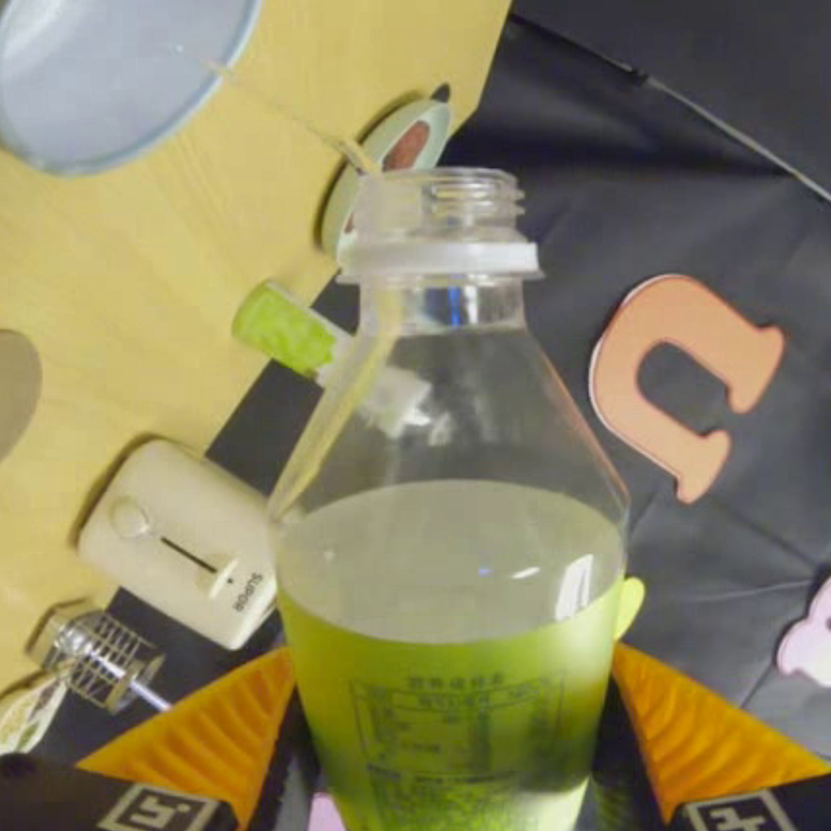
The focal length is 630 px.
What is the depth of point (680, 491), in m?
0.882
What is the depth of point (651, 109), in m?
0.841
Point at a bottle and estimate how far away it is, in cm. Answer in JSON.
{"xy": [452, 516], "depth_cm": 9.6}
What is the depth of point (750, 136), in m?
0.866
